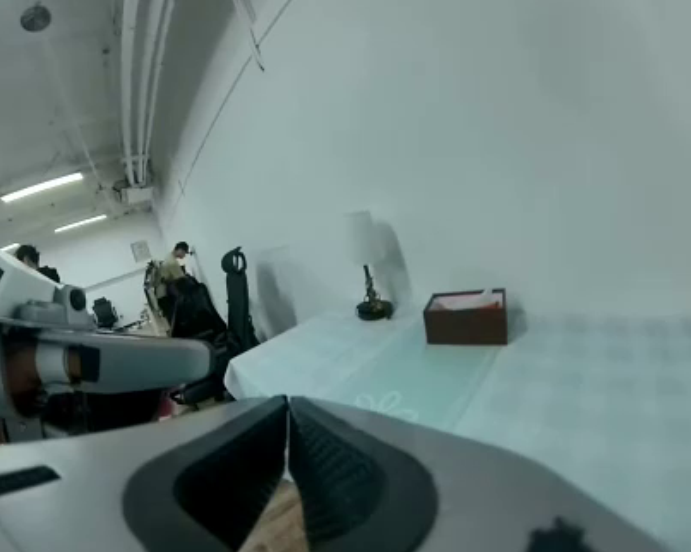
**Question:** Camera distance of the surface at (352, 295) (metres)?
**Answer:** 1.21

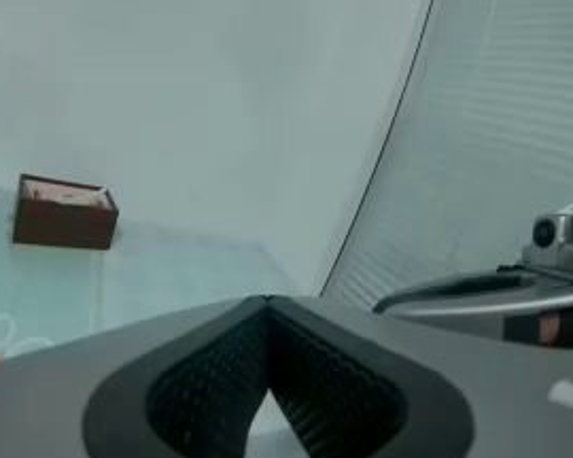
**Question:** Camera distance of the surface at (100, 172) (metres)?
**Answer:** 0.73

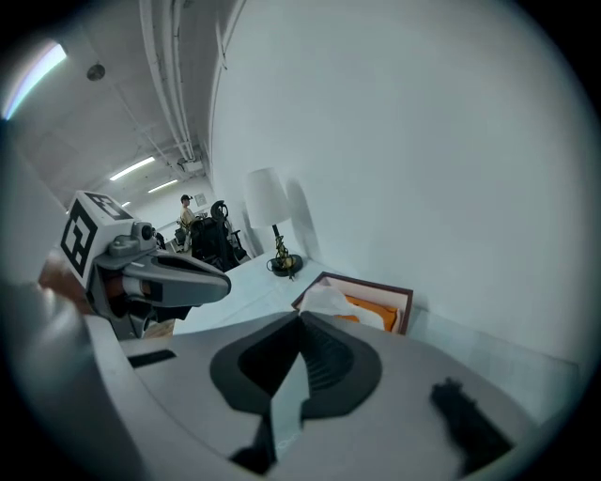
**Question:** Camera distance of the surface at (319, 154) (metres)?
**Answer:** 0.34

